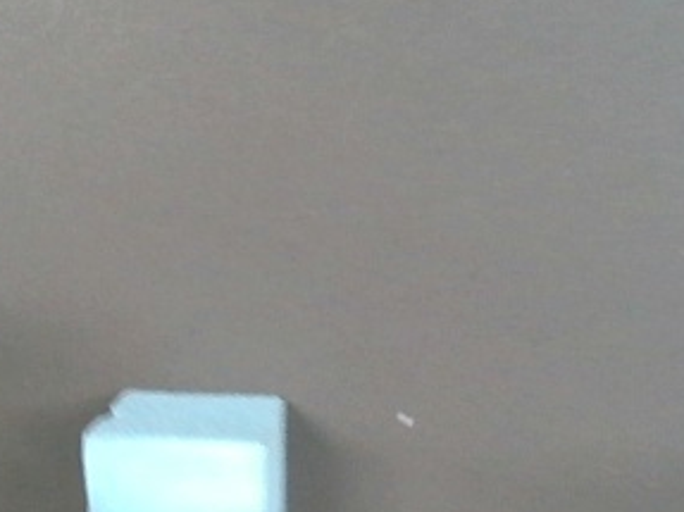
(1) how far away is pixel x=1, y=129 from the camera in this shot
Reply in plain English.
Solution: Maybe 0.317 m.
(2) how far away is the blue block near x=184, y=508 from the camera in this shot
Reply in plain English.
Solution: Maybe 0.265 m.
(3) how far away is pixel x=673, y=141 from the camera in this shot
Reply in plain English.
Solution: Maybe 0.320 m.
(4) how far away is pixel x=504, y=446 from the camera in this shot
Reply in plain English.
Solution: Maybe 0.331 m.
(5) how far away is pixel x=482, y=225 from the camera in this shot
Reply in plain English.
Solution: Maybe 0.322 m.
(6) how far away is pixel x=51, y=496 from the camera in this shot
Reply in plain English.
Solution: Maybe 0.332 m.
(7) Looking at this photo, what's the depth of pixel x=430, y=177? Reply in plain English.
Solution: I'd say 0.320 m.
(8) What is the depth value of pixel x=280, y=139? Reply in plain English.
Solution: About 0.318 m from the camera.
